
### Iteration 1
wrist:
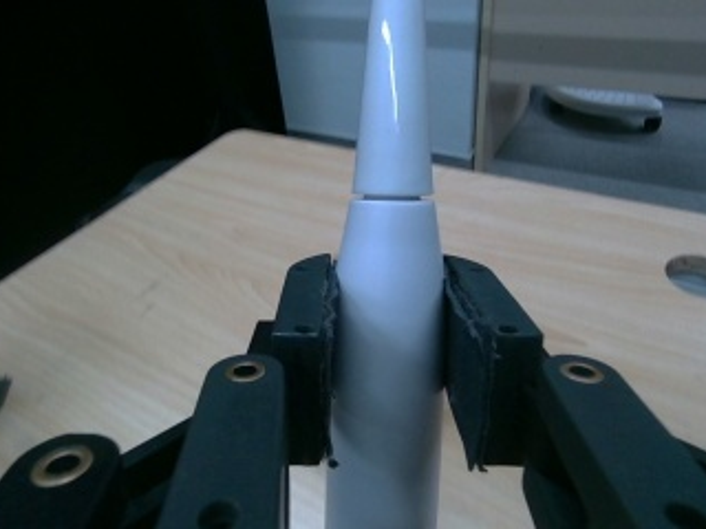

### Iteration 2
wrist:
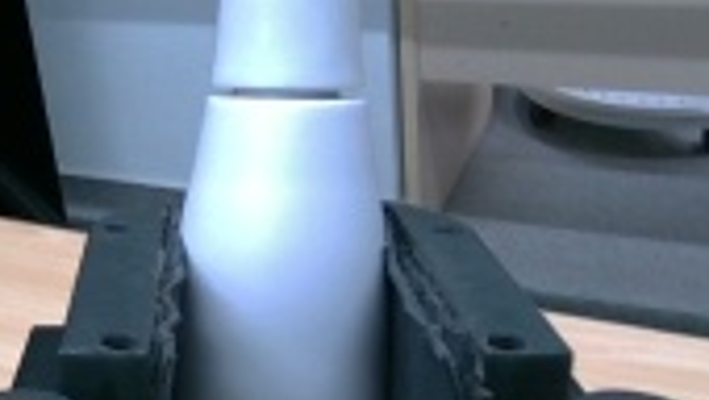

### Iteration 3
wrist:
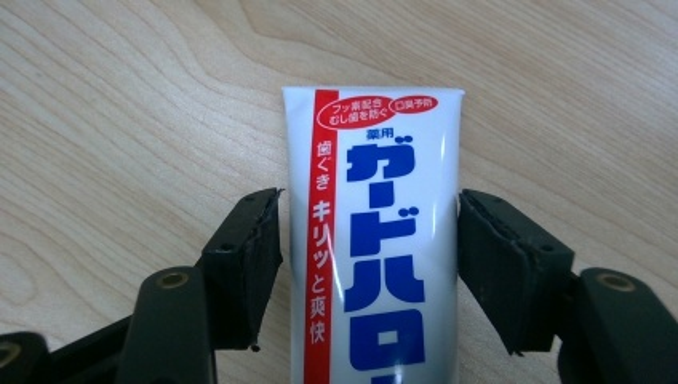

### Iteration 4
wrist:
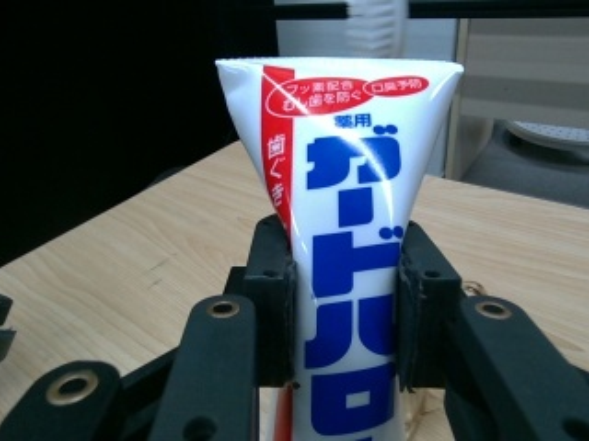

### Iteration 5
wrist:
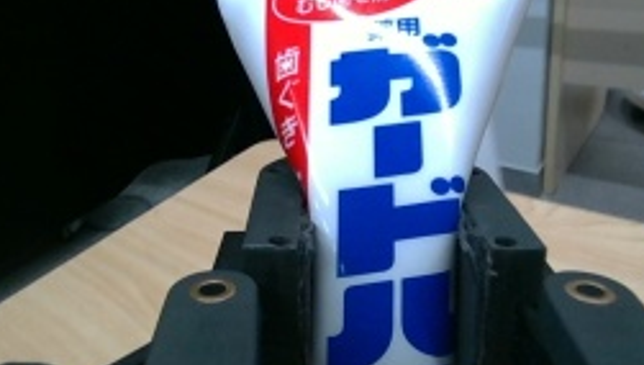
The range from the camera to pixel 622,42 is 124.2cm.
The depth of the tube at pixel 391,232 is 8.3cm.
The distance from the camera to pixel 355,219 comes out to 8.3cm.
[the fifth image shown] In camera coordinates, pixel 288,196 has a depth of 8.8cm.
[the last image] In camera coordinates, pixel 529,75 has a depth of 136.8cm.
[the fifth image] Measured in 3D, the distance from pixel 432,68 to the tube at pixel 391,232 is 2.5cm.
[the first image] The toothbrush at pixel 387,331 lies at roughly 9.2cm from the camera.
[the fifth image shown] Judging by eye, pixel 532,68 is 135.7cm from the camera.
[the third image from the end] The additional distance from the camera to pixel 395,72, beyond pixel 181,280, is 6.6cm.
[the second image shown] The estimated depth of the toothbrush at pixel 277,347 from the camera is 9.2cm.
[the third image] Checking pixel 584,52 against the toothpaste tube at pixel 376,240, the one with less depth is the toothpaste tube at pixel 376,240.
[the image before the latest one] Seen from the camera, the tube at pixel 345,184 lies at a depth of 8.2cm.
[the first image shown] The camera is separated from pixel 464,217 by 44.9cm.
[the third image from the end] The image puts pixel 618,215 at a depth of 12.0cm.
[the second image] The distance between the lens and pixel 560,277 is 159.2cm.
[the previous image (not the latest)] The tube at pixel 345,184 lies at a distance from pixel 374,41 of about 3.6cm.
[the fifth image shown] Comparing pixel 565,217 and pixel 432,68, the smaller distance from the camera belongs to pixel 432,68.
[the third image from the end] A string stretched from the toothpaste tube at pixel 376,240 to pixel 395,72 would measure 7.4cm.
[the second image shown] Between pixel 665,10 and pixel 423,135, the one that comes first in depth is pixel 665,10.
